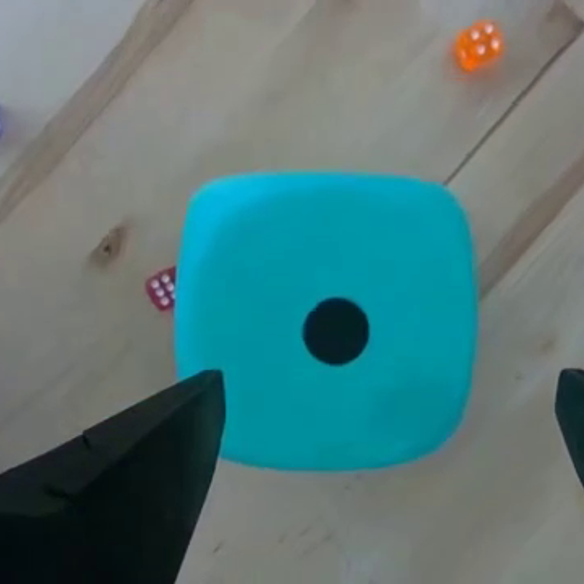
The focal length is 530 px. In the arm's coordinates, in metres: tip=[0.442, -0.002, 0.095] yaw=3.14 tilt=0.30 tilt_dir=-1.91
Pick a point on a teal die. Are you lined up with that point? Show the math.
Teal die: pixel (326, 266)
Where the gripper would land: (375, 363)
Error right in the picture ≈ -0.013 m
Error up in the picture ≈ 0.025 m
Picture right, in the arm's axes = (cos(yaw), sin(yaw)) = (cos(3.14), sin(3.14)) = (-1.000, 0.002)
Picture up, in the arm's axes = (-sin(yaw), cos(yaw)) = (-0.002, -1.000)
Move = error right * picture right + error up * picture up = -0.013 * (-1.000, 0.002) + 0.025 * (-0.002, -1.000) = (0.013, -0.025) m
New position = tip + move = (0.442, -0.002) + (0.013, -0.025) = (0.455, -0.027) m
Distance to move = sqrt(0.013^2 + (-0.025)^2) = 0.028 m
Lined up (within 0.02 m)? 0.028 >= 0.02, so no
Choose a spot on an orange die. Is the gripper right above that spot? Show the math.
Orange die: pixel (480, 42)
Where the gripper would land: (375, 363)
Error right in the picture ≈ 0.052 m
Error up in the picture ≈ 0.112 m
Picture right, in the arm's axes = (cos(yaw), sin(yaw)) = (cos(3.14), sin(3.14)) = (-1.000, 0.002)
Picture up, in the arm's axes = (-sin(yaw), cos(yaw)) = (-0.002, -1.000)
Move = error right * picture right + error up * picture up = 0.052 * (-1.000, 0.002) + 0.112 * (-0.002, -1.000) = (-0.052, -0.112) m
New position = tip + move = (0.442, -0.002) + (-0.052, -0.112) = (0.390, -0.114) m
Distance to move = sqrt((-0.052)^2 + (-0.112)^2) = 0.123 m
Lined up (within 0.02 m)? 0.123 >= 0.02, so no
